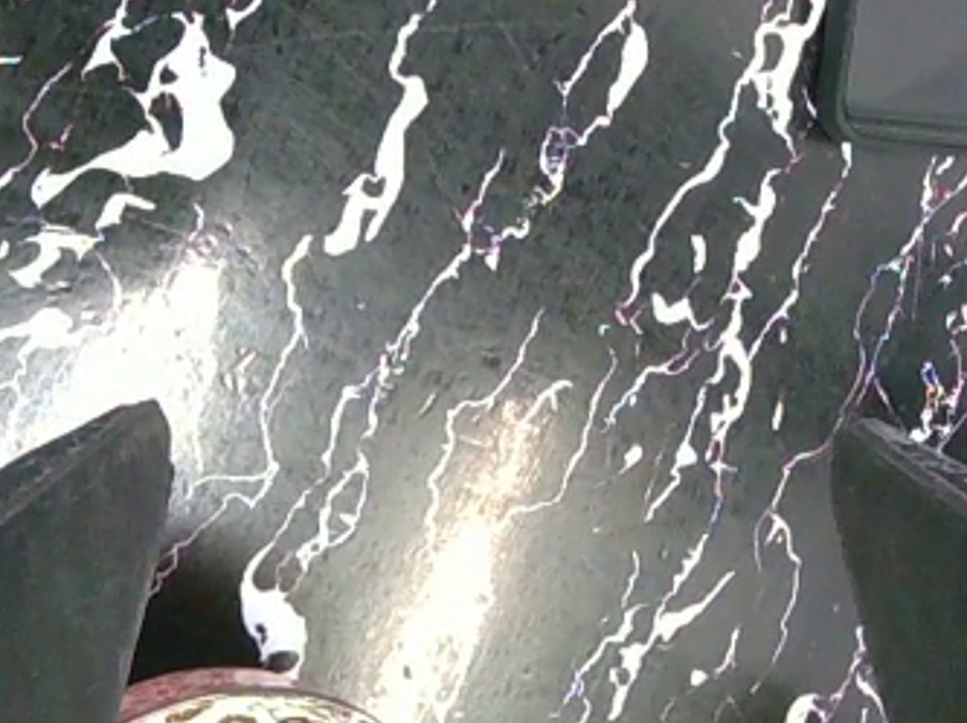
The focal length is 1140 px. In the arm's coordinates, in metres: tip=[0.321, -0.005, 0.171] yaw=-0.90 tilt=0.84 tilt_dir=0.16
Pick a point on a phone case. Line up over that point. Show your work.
Phone case: pixel (843, 126)
Going straight down, the gripper lands at: (206, 270)
Gap right in the picture ≈ 0.208 m
Gap up in the picture ≈ 0.038 m
Picture right, in the arm's axes = (cos(yaw), sin(yaw)) = (cos(-0.90), sin(-0.90)) = (0.622, -0.783)
Picture up, in the arm's axes = (-sin(yaw), cos(yaw)) = (0.783, 0.622)
Move = gap right × picture right + gap up × picture up = 0.208 × (0.622, -0.783) + 0.038 × (0.783, 0.622) = (0.159, -0.139) m
Goal = tip + move = (0.321, -0.005) + (0.159, -0.139) = (0.480, -0.144) m
Length of the move = √(0.159² + (-0.139)²) = 0.211 m
Lined up to begin with (within 0.02 m)? 0.211 ≥ 0.02, so no
